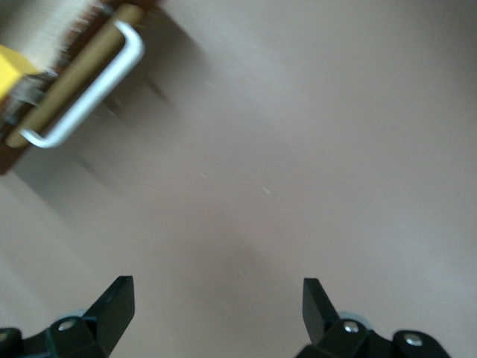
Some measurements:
Sliding the yellow block @ (16, 66) toward the white U-shaped bar handle @ (130, 55)? Push it left or right, as the camera sees it? right
Is the yellow block @ (16, 66)'s pixel column index in the image higher than the white U-shaped bar handle @ (130, 55)'s? no
